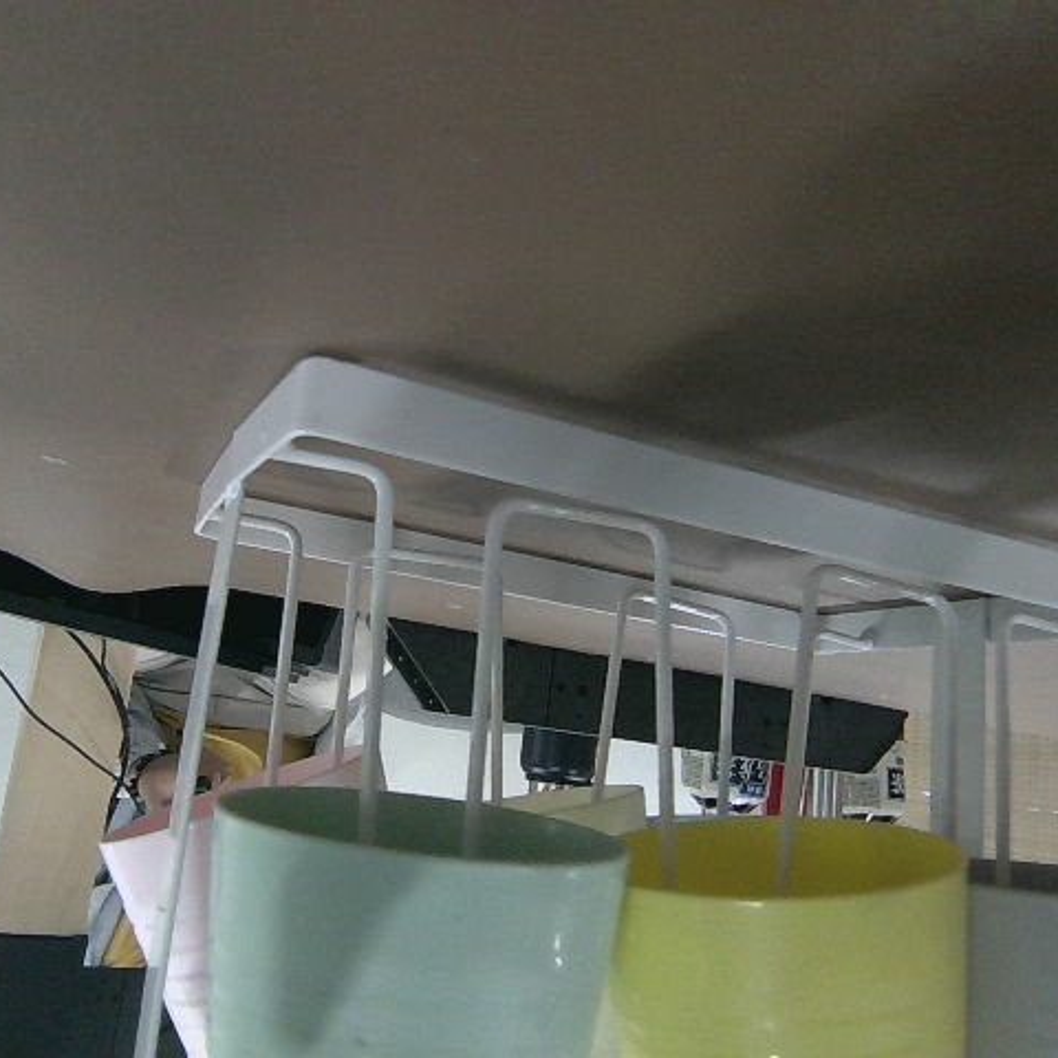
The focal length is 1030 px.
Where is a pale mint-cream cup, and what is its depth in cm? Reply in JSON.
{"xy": [402, 946], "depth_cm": 15.1}
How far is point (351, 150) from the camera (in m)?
0.118
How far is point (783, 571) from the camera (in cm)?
31.1
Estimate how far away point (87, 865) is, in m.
1.030
